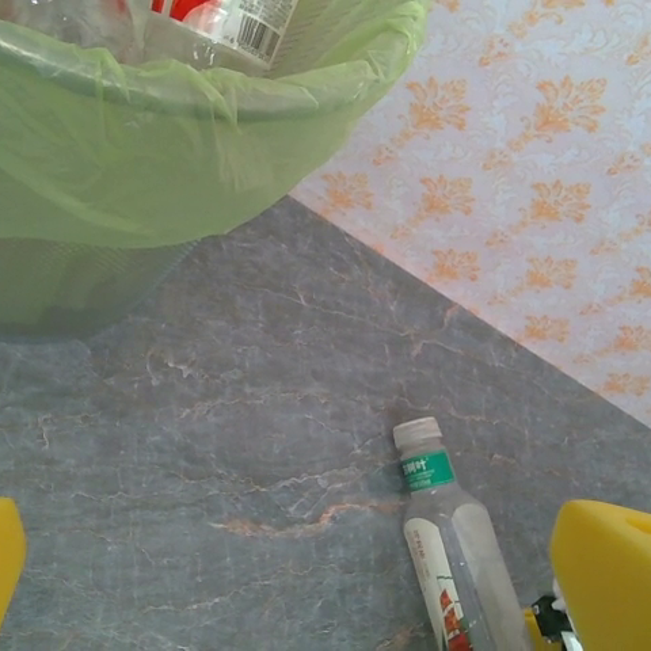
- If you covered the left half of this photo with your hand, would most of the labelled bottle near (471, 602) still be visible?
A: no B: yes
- B
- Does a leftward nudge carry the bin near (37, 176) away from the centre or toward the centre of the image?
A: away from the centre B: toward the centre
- A
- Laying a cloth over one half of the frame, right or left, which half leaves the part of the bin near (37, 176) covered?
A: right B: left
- B
